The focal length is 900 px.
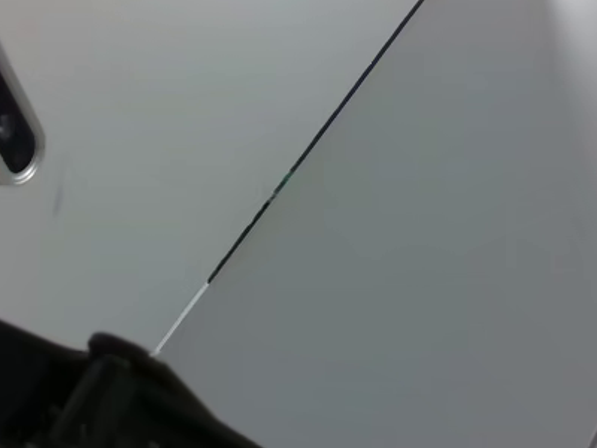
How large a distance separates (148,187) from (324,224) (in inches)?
6.42

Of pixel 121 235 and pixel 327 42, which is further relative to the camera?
pixel 327 42

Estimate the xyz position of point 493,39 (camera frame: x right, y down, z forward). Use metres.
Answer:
(0.189, -0.180, 0.888)

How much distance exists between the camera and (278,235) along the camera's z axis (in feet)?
2.799

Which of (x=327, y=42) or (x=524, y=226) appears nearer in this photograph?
(x=524, y=226)

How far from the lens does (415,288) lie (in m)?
0.717

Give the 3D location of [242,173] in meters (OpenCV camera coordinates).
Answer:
(-0.054, -0.048, 0.866)

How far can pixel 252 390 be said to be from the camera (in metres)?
0.733

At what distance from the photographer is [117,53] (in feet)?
2.514

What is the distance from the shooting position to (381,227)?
2.577 feet

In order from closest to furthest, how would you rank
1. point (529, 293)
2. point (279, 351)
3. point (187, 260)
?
point (529, 293)
point (279, 351)
point (187, 260)

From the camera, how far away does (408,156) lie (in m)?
0.834

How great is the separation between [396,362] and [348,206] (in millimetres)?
193

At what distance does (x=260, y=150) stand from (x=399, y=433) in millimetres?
344

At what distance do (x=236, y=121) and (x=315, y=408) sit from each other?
300 millimetres

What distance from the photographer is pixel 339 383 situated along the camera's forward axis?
27.26 inches

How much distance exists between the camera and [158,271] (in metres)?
0.818

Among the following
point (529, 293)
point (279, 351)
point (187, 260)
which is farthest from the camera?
point (187, 260)

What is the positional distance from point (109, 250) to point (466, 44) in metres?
0.405

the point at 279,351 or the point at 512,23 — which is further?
the point at 512,23

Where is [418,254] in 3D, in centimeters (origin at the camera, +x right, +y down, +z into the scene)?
(9.9, 2.5, 74.1)

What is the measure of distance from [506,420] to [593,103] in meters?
0.299

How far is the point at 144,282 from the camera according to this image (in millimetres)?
810
